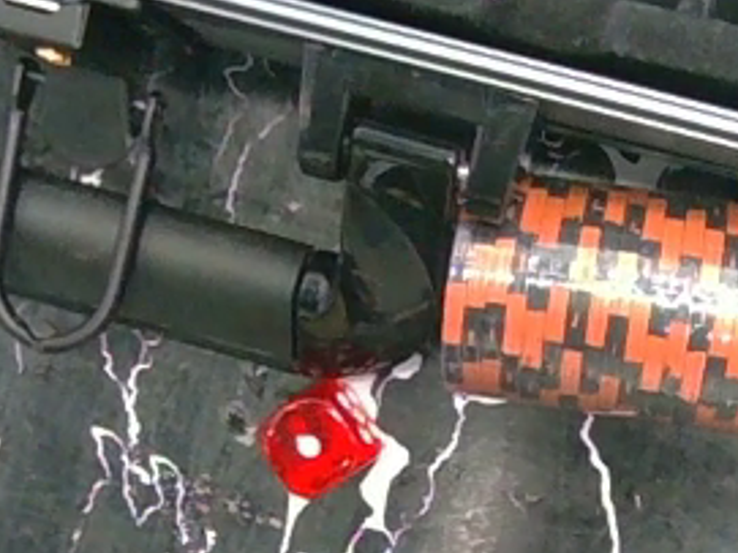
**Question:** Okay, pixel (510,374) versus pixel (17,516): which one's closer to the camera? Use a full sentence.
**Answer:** Measured from the camera, the closer of pixel (510,374) and pixel (17,516) is pixel (510,374).

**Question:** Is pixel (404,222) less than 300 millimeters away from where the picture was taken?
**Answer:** yes

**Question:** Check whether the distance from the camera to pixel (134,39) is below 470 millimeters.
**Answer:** yes

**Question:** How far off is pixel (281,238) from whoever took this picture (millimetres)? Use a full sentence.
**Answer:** Pixel (281,238) sits 220 millimeters from the camera.

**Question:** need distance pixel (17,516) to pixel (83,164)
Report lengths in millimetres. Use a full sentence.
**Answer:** The direct distance between pixel (17,516) and pixel (83,164) works out to 78 millimeters.

